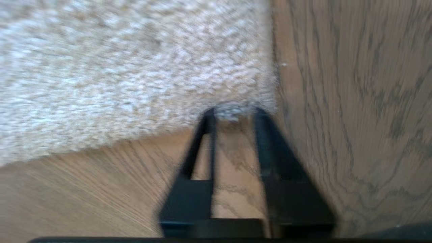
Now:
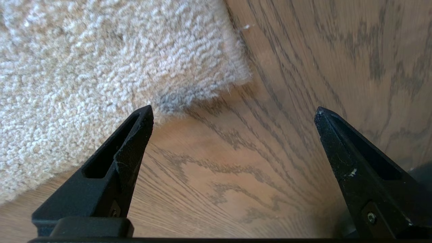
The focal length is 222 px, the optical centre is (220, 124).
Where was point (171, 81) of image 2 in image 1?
[196, 97]
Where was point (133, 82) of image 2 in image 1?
[157, 88]
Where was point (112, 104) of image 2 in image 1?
[130, 103]
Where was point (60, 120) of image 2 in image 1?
[70, 105]
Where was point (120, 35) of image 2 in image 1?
[159, 41]
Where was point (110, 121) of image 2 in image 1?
[122, 119]
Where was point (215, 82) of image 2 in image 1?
[239, 107]
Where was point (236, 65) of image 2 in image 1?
[264, 98]
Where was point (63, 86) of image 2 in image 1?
[85, 75]
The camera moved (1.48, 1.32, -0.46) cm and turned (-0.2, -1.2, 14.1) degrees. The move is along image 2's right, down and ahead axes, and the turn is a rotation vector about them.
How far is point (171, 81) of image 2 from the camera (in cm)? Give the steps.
In image 1: (196, 97)
Lens distortion: small
Corrected for the turn = (196, 97) rotated by (0.2, 1.2, -14.1) degrees = (195, 102)
Parallax in x = 195 − 171 = 24 px
Pixels from centre = 195 − 220 = -25 px
Depth = (focal length × move right − pixels from centre × move ahead) ÷ parallax = (222 × 1.48 − (-25) × (-0.46)) ÷ 24 = (328.56 − 11.5) ÷ 24 = 317.06 ÷ 24 = 13.2 cm
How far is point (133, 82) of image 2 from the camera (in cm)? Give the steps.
In image 1: (157, 88)
Lens distortion: small
Corrected for the turn = (157, 88) rotated by (0.2, 1.2, -14.1) degrees = (155, 103)
Parallax in x = 155 − 133 = 22 px
Pixels from centre = 155 − 220 = -65 px
Depth = (focal length × move right − pixels from centre × move ahead) ÷ parallax = (222 × 1.48 − (-65) × (-0.46)) ÷ 22 = (328.56 − 29.9) ÷ 22 = 298.66 ÷ 22 = 13.6 cm
